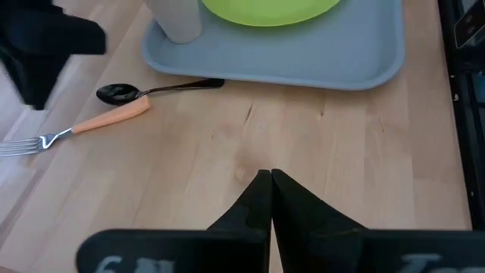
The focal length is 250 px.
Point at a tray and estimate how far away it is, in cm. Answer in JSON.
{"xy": [337, 51], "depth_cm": 34.1}
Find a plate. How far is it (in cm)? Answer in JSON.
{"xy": [250, 12], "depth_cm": 39.1}
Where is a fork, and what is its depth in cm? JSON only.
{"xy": [29, 146], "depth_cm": 32.4}
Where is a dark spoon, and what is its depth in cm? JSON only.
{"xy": [117, 94], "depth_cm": 33.7}
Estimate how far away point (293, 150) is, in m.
0.284
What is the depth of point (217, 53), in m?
0.362
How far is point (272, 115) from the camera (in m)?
0.308
